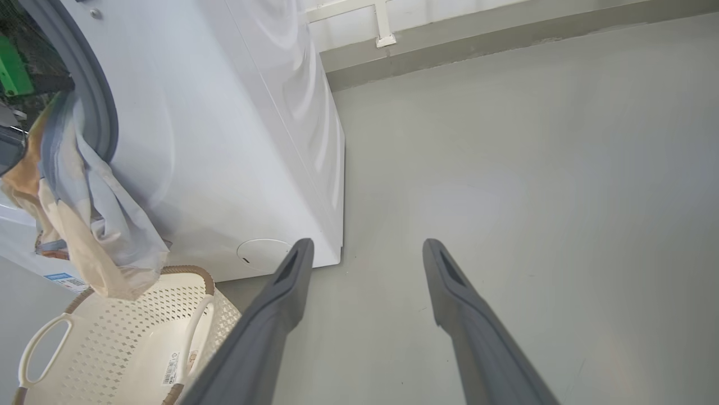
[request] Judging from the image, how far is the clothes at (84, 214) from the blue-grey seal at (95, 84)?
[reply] roughly 13.2 cm
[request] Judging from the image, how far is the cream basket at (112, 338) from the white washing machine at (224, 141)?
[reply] roughly 44.1 cm
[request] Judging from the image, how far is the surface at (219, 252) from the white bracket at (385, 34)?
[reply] roughly 86.0 cm
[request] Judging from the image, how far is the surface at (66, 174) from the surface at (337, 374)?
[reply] roughly 39.4 cm
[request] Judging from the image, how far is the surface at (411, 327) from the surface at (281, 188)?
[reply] roughly 26.5 cm
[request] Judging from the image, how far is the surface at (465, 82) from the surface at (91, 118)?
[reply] roughly 81.0 cm
